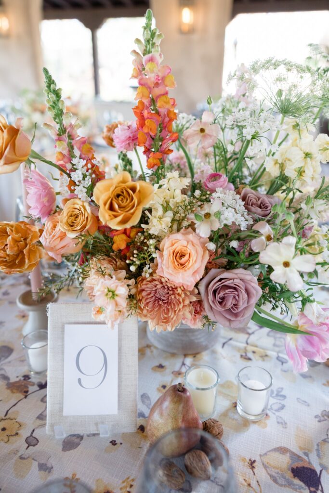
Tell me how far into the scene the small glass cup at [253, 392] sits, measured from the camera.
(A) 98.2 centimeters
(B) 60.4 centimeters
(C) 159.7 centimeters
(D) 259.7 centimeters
(B) 60.4 centimeters
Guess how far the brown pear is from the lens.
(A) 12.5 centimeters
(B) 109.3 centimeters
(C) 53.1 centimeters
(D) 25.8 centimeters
(C) 53.1 centimeters
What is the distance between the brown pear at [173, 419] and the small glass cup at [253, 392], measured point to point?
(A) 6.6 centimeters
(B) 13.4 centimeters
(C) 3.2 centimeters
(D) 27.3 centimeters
(B) 13.4 centimeters
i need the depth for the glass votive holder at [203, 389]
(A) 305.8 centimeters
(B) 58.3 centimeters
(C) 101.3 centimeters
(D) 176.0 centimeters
(B) 58.3 centimeters
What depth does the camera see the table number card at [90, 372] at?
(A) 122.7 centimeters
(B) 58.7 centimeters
(B) 58.7 centimeters
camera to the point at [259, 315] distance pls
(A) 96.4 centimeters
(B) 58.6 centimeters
(B) 58.6 centimeters
